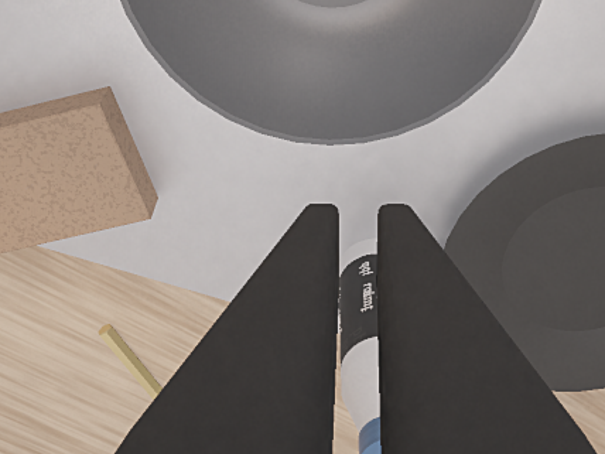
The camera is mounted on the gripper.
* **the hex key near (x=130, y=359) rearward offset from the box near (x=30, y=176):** 3.5 inches
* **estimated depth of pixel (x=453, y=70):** 14.0 inches
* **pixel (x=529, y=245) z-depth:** 17.4 inches
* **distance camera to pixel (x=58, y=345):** 19.5 inches
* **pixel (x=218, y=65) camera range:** 14.2 inches
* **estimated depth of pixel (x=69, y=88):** 15.8 inches
